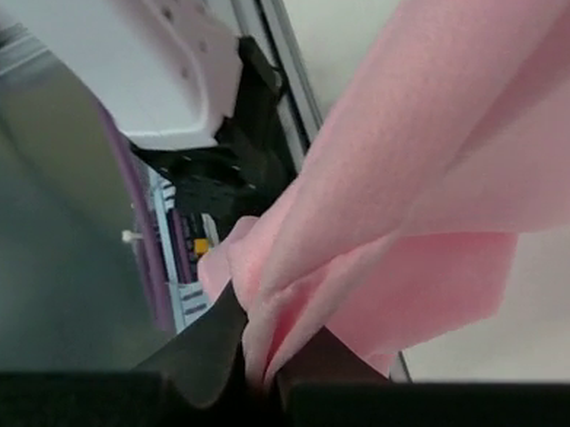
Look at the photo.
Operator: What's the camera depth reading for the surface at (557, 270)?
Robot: approximately 35.0 cm
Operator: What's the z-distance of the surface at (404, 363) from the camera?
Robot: approximately 35.9 cm
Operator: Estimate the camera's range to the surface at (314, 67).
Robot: approximately 46.3 cm
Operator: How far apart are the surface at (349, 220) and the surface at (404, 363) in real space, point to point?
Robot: approximately 28.7 cm
